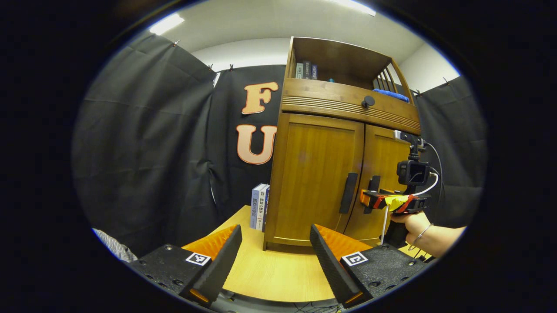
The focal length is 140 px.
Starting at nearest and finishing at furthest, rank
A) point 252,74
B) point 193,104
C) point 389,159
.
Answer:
point 389,159, point 193,104, point 252,74

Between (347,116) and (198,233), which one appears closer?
(347,116)

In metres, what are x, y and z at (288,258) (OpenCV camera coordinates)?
(0.043, 0.456, 0.422)

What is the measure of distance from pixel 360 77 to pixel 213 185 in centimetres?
146.7

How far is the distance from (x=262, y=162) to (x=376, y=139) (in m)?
0.817

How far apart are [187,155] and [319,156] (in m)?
0.922

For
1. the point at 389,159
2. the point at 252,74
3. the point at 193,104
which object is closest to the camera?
the point at 389,159

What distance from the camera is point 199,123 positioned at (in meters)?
0.948

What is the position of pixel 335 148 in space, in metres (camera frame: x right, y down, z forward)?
(0.174, -0.034, 0.394)

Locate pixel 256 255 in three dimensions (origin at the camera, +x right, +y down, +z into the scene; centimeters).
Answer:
(-8.9, 44.5, 43.2)

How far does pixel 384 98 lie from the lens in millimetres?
350

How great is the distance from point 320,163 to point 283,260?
1.479 ft

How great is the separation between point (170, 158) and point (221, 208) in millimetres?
656

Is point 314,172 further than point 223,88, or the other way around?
point 223,88

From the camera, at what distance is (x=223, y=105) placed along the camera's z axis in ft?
3.464

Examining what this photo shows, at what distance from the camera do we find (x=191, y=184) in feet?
2.944

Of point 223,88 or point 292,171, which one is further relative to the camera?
point 223,88

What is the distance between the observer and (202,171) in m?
0.979

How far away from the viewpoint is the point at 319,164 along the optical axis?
0.405 meters

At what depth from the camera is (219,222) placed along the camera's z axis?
106.0 cm

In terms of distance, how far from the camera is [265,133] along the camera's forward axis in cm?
102.9

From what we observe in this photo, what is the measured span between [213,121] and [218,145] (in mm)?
246

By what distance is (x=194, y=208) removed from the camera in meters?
0.895
